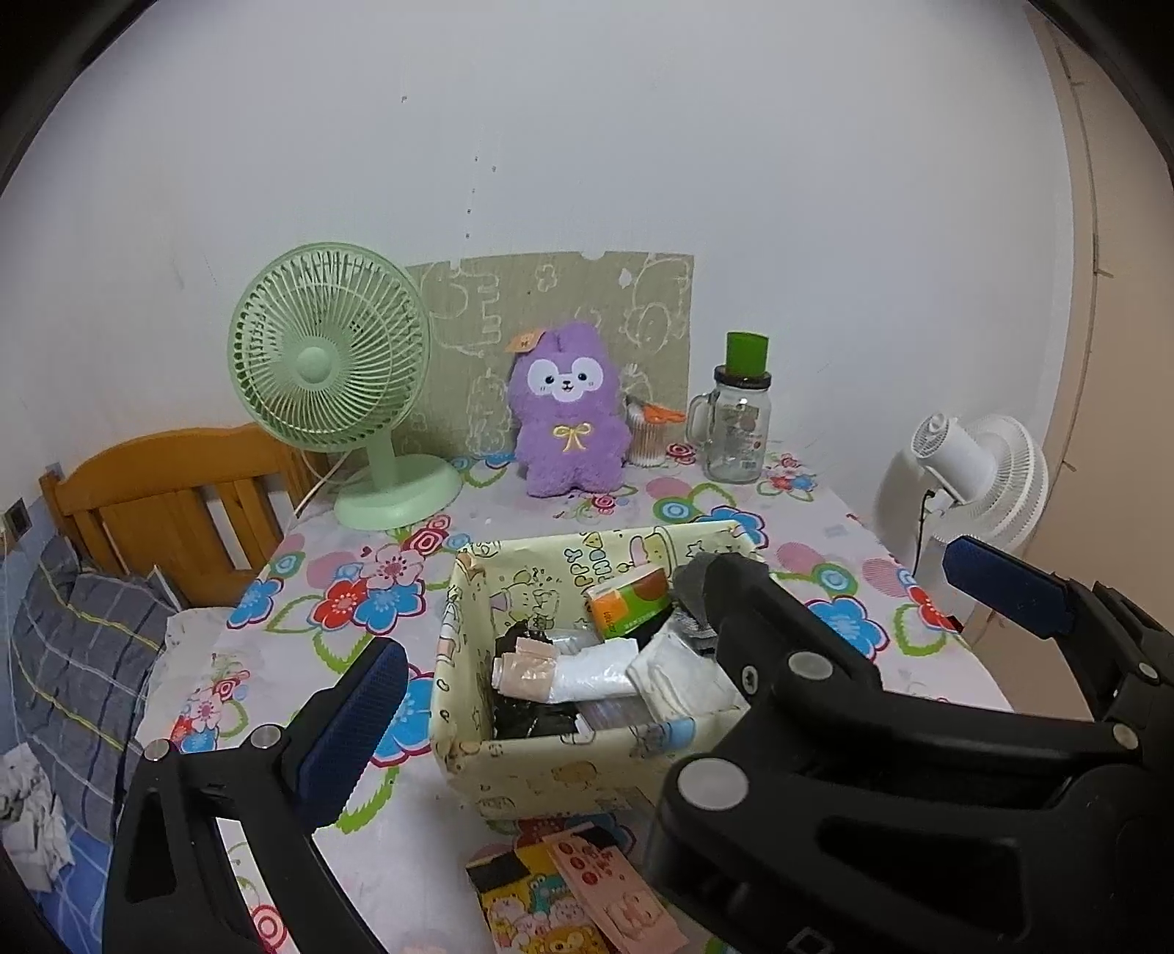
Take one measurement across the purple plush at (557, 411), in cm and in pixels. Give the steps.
Actual size ≈ 12.4 cm
Edges: (517, 416), (617, 404)
Apparent size = √((617 − 517)² + (416 − 404)²) = 101 px
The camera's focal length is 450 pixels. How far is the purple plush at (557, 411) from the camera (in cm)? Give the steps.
Depth = focal length × actual size ÷ apparent size = 450 × 12.4 ÷ 101 = 55.2 cm
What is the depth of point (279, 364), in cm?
33.2
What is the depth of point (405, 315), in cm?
36.3
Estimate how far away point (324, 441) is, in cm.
40.5
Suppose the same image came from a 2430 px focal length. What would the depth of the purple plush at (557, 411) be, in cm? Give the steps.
Depth = focal length × actual size ÷ apparent size = 2430 × 12.4 ÷ 101 = 298.3 cm
